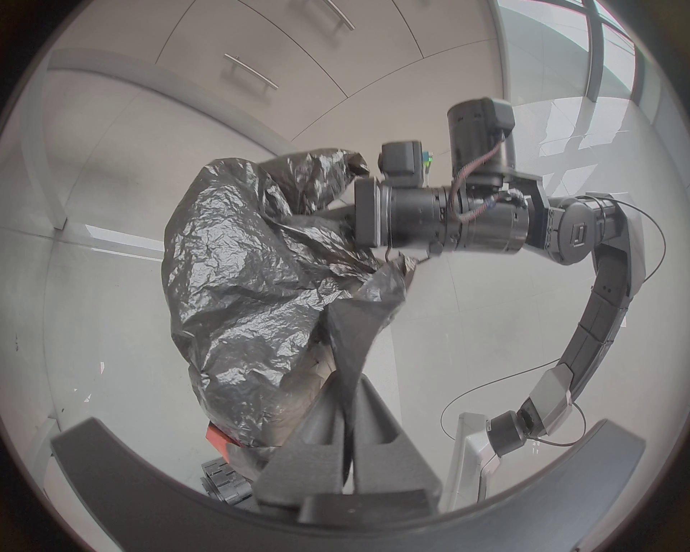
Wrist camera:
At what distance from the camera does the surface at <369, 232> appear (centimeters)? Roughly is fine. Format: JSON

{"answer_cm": 13}

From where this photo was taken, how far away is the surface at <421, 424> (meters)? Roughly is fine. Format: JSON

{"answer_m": 0.83}

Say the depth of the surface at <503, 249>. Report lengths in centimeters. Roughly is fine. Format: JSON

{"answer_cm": 13}

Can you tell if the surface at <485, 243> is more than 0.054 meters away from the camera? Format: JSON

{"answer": true}

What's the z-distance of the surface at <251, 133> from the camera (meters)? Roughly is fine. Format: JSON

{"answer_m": 0.48}

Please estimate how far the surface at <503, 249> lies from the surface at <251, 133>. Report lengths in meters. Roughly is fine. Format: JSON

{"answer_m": 0.72}

